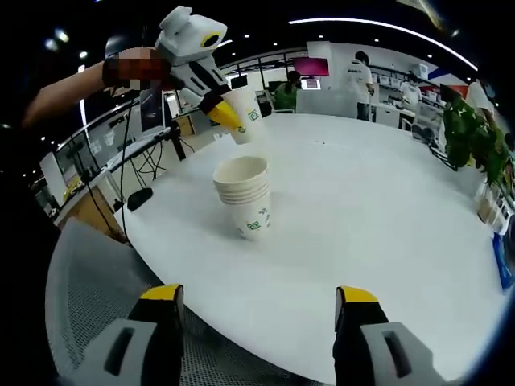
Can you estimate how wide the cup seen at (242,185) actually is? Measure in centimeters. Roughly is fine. Maybe 6 centimeters.
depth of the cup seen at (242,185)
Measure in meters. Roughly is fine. It's roughly 0.19 meters from the lens.
